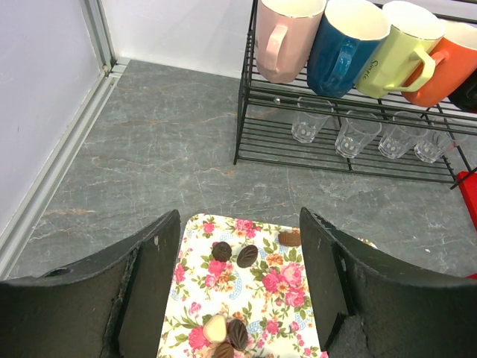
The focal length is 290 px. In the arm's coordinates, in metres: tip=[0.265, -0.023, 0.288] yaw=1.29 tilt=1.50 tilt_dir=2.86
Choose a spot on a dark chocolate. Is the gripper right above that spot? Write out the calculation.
Dark chocolate: pixel (222, 250)
Going straight down, the gripper lands at: (212, 318)
Gap right in the picture ≈ 0.009 m
Gap up in the picture ≈ 0.089 m
Picture right, in the arm's axes = (cos(yaw), sin(yaw)) = (cos(1.29), sin(1.29)) = (0.277, 0.961)
Picture up, in the arm's axes = (-sin(yaw), cos(yaw)) = (-0.961, 0.277)
Move = gap right × picture right + gap up × picture up = 0.009 × (0.277, 0.961) + 0.089 × (-0.961, 0.277) = (-0.083, 0.033) m
New position = tip + move = (0.265, -0.023) + (-0.083, 0.033) = (0.182, 0.010) m
Length of the move = √((-0.083)² + 0.033²) = 0.089 m
Lined up (within 0.02 m)? 0.089 ≥ 0.02, so no
